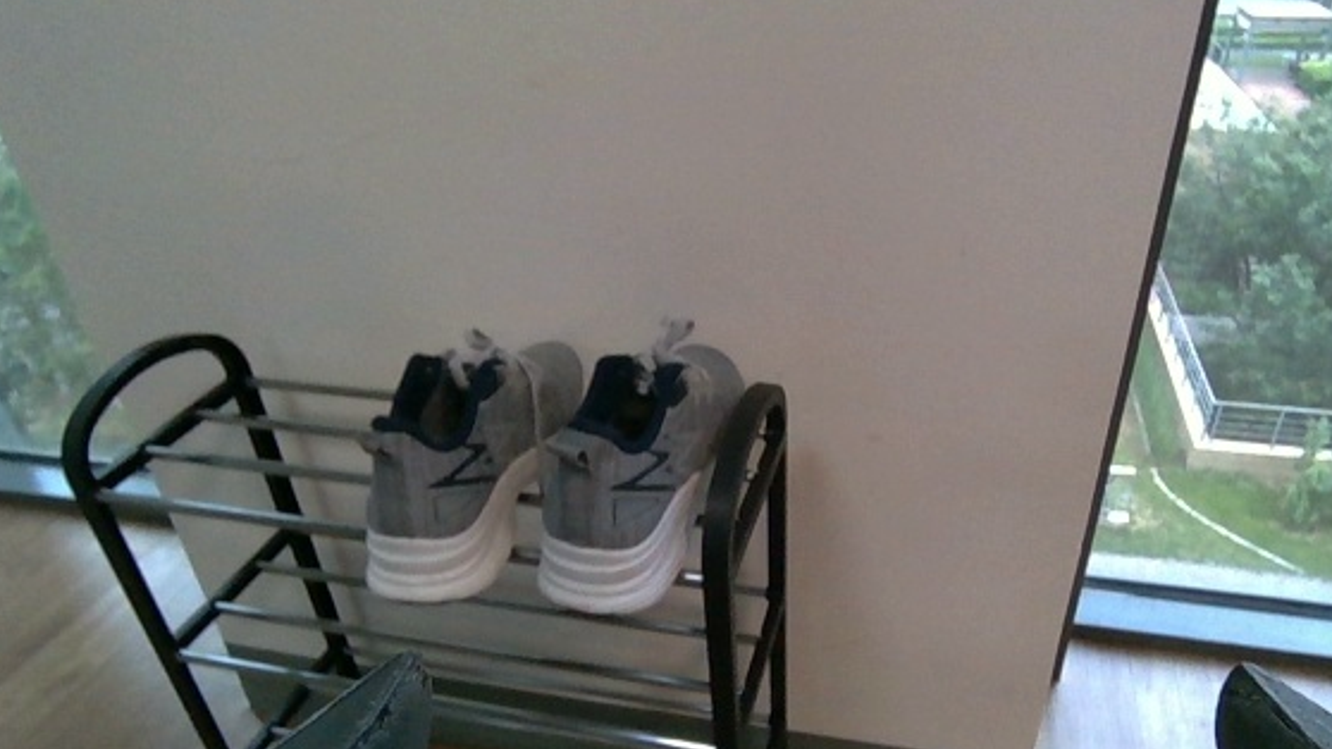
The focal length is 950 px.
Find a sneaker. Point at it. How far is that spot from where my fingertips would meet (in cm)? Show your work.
Where the fingertips would meet: pixel (822, 687), depth ≈ 10.0 cm
Sneaker: pixel (469, 421), depth ≈ 54.1 cm
Ahead = object depth - fingertip depth = 54.1 - 10.0 = 44.1 cm
Right of the fingertips ≈ -16.6 cm
Down from the fingertips ≈ -5.3 cm
Distance = √(ahead² + right² + down²) = √(44.1² + (-16.6)² + (-5.3)²) = 47.4 cm
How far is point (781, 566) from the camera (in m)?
0.698
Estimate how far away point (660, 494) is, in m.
0.531
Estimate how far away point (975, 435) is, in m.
0.638
